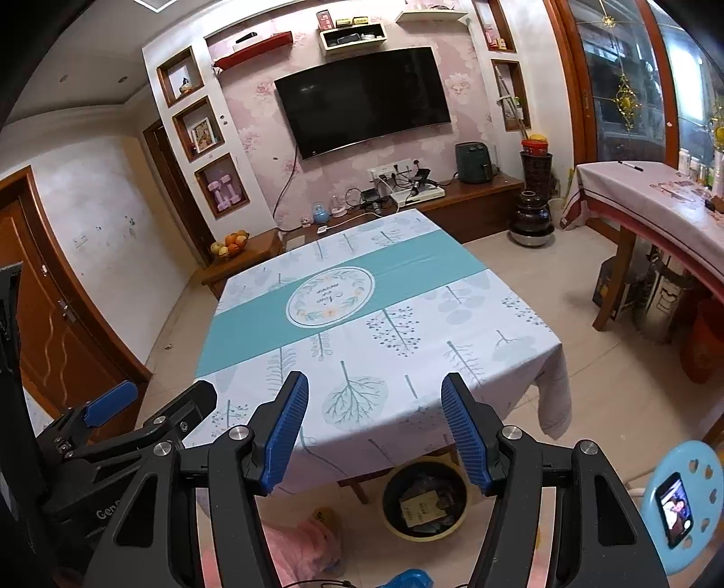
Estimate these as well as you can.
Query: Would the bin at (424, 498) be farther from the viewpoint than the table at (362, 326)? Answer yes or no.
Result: Yes
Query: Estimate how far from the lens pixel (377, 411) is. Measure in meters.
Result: 0.379
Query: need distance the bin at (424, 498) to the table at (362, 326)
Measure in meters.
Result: 0.620
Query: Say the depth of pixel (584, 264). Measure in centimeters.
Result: 144.5
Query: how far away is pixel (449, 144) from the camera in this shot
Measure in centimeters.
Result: 183.8
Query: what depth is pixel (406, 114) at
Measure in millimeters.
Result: 1606
